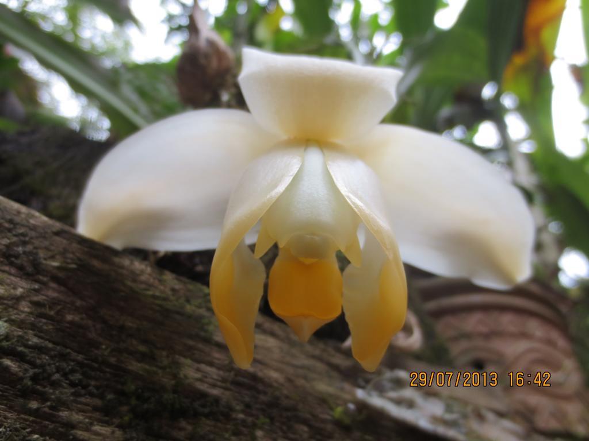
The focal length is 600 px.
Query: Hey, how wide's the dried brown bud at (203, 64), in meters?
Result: ~0.021 m
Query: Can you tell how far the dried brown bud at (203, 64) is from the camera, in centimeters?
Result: ~22.9 cm
